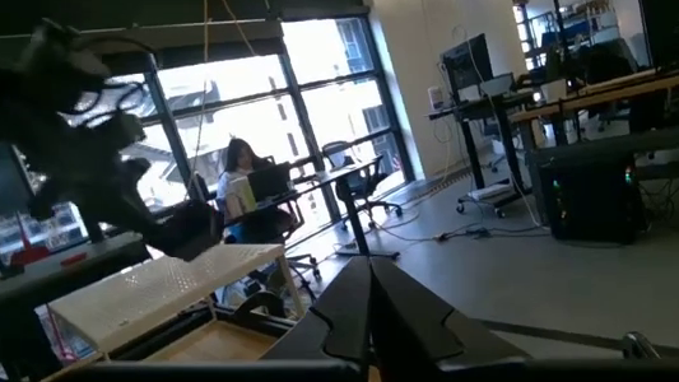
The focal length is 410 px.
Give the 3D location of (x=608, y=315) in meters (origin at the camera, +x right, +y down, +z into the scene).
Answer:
(1.190, 0.551, 1.814)

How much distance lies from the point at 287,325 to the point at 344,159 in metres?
4.037

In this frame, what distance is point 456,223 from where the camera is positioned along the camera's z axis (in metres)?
3.649

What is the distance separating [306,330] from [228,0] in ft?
14.331

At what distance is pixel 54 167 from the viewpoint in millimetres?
432

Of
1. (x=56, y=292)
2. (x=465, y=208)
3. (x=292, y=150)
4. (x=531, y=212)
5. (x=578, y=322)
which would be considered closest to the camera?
(x=56, y=292)

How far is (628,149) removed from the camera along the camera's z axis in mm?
2281

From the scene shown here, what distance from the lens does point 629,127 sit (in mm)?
2385

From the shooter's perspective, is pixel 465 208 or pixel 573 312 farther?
pixel 465 208

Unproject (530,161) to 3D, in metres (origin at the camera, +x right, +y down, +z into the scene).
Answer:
(1.298, -0.202, 2.822)

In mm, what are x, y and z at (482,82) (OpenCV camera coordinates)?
(1171, -893, 3423)

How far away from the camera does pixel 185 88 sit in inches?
145.70

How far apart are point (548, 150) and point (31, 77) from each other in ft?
9.345

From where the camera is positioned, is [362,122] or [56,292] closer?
[56,292]

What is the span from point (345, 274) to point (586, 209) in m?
2.865

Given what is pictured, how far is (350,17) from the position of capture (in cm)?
487.5

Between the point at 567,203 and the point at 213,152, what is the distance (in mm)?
2899

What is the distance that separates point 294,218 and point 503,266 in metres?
1.572

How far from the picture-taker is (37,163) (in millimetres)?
433

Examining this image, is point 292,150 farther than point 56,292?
Yes

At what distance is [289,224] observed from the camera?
3212 millimetres

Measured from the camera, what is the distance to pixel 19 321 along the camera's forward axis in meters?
0.944

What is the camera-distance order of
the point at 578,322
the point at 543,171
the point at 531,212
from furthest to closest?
the point at 531,212 → the point at 543,171 → the point at 578,322
